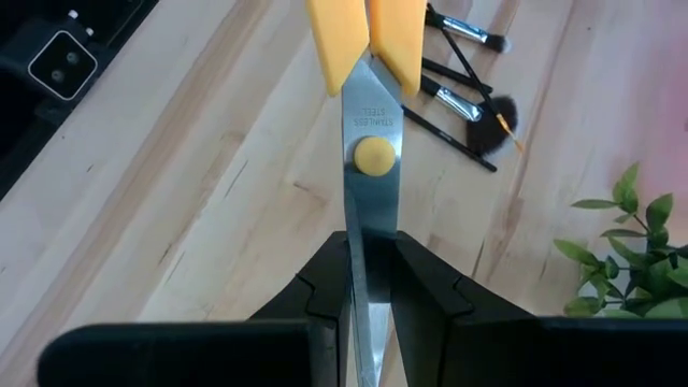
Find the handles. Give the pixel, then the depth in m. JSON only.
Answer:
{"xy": [366, 31], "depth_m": 0.081}

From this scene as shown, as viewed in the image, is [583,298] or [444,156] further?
[444,156]

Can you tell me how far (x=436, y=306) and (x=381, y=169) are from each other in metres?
0.036

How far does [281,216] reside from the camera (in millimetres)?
286

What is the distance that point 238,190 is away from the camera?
288 millimetres

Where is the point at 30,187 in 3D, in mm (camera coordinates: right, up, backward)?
(-245, 3, -273)

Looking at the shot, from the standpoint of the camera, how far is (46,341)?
0.247 metres

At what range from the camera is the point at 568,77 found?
0.350 meters

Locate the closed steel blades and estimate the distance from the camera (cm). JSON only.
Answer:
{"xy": [369, 215], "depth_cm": 9.2}

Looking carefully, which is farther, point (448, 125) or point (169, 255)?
point (448, 125)

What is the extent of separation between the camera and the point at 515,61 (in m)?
0.348

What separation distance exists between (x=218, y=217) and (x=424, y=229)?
16.8cm

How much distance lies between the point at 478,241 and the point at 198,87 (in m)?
0.277

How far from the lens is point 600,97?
347 millimetres

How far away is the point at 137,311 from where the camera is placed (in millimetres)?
257

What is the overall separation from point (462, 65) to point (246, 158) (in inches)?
8.84

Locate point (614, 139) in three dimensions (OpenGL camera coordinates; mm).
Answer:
(263, 51, -335)

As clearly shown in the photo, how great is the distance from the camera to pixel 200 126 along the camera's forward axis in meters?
0.300

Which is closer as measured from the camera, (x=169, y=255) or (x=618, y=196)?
(x=618, y=196)
